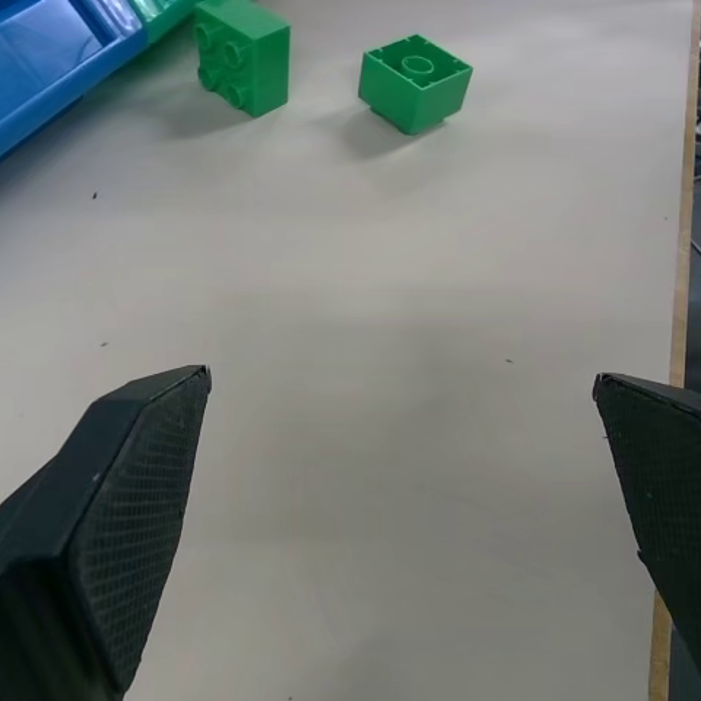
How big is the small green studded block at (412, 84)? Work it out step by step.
Physical size ≈ 4.2 cm
Opposite edges: (364, 55), (456, 111)
Size in the image = √((456 - 364)² + (111 - 55)²) = 108 px
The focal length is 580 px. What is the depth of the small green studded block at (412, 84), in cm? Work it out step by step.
Distance = focal length × physical size / size in the image = 580 × 4.2 / 108 = 22.6 cm
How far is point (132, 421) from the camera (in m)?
0.071
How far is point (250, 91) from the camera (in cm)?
21.2
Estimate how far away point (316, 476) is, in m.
0.135
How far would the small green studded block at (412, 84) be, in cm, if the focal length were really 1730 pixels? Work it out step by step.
Distance = focal length × physical size / size in the image = 1730 × 4.2 / 108 = 67.3 cm
